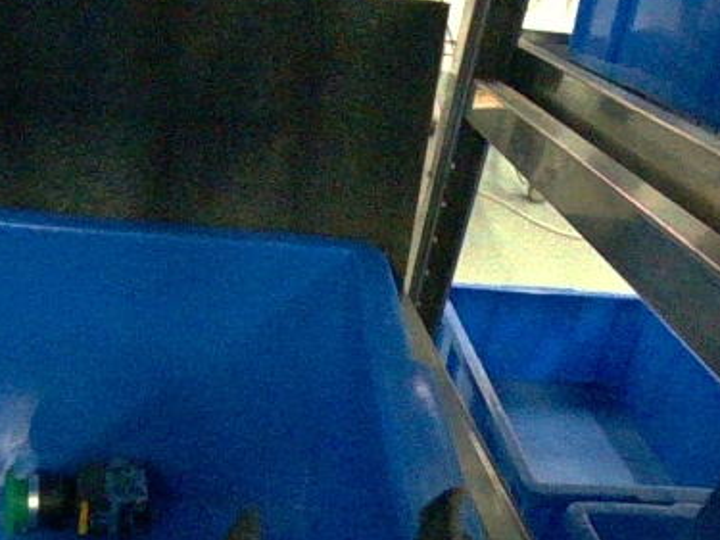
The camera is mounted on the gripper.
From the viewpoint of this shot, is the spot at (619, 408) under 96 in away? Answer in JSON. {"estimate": true}
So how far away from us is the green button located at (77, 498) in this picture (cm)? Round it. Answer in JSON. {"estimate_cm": 38}
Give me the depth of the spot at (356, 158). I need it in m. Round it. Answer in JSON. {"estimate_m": 0.38}
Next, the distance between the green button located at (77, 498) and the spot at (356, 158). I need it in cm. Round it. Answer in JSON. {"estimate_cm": 23}
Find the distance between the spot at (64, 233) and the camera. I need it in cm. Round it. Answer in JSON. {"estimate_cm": 36}
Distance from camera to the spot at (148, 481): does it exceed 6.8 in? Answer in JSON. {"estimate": true}
